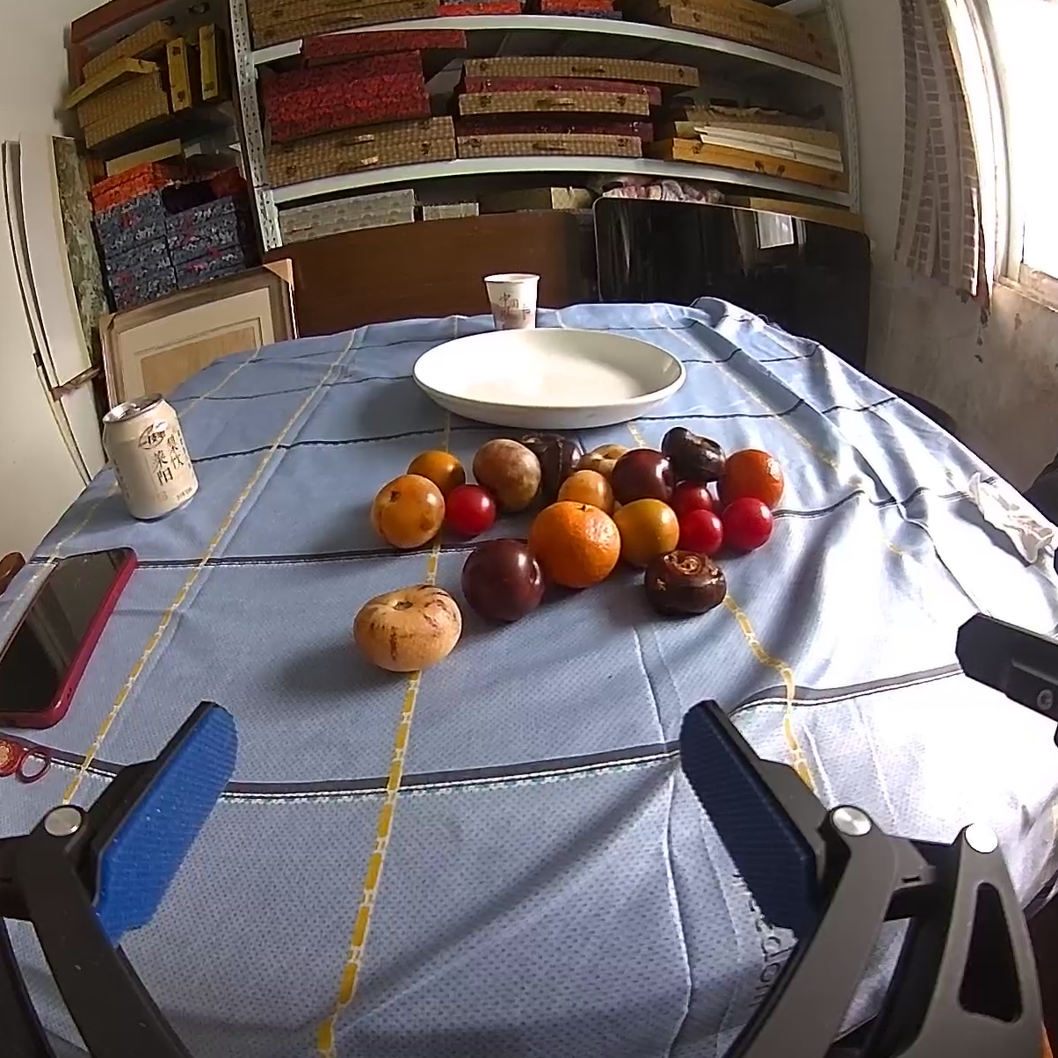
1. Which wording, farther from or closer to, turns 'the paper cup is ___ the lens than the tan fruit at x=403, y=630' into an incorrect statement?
closer to
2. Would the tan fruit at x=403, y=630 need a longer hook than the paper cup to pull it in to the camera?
no
